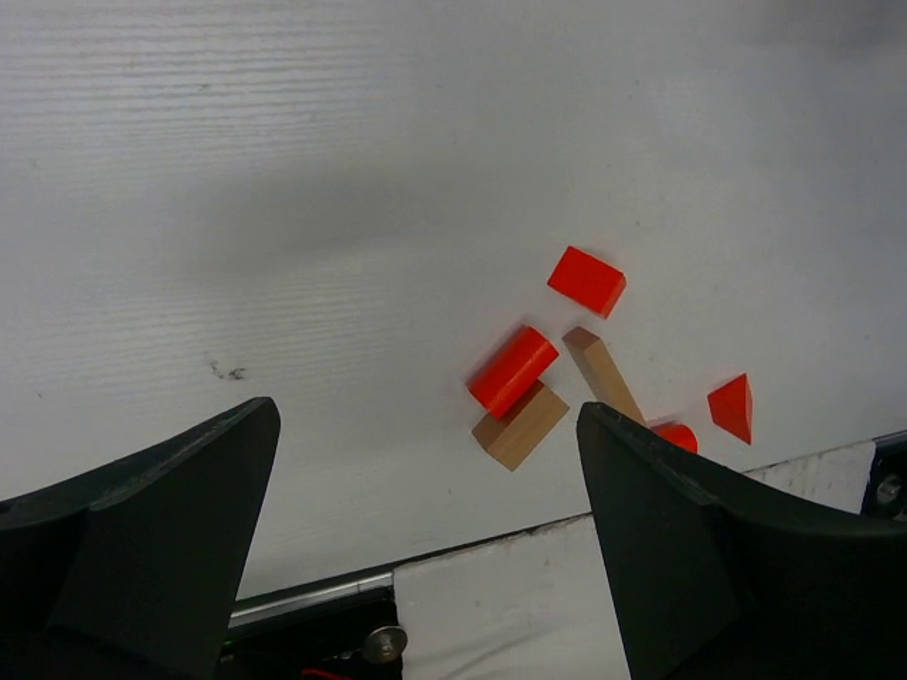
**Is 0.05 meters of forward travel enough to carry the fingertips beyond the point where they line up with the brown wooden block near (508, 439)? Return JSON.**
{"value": false}

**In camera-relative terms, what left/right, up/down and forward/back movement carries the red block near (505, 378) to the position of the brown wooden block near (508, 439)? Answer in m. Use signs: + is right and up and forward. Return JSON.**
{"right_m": 0.002, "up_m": -0.034, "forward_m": 0.005}

